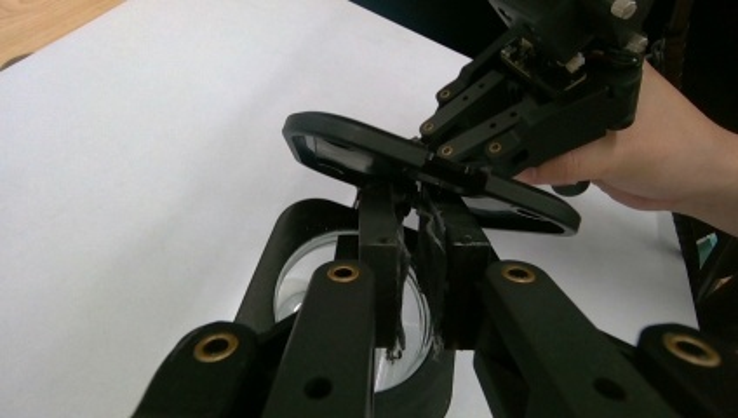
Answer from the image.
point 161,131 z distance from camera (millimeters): 242
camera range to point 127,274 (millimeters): 191
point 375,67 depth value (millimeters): 343
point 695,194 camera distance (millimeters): 194
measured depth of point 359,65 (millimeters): 337
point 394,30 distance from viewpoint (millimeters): 386
